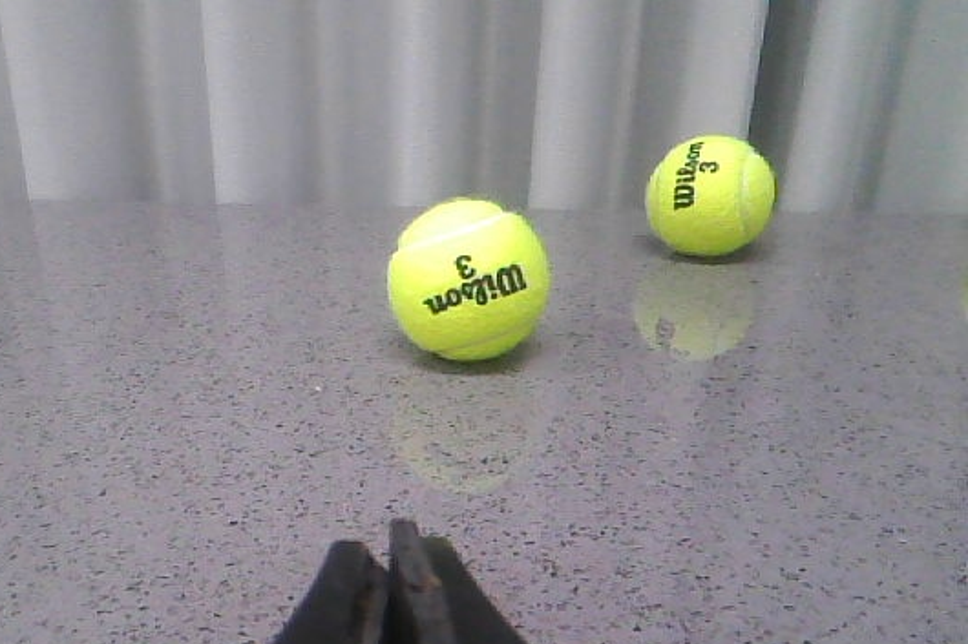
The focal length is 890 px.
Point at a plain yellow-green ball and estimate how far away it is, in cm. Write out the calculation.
Position in the image: (470, 267)
Opposite edges: (468, 199), (468, 360)
Apparent size = 360 - 199 = 161 px
Physical size ≈ 6.6 cm
Distance = focal length * physical size / apparent size = 890 * 6.6 / 161 = 36.5 cm
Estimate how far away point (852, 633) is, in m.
0.226
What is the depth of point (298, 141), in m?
0.645
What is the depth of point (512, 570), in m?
0.252
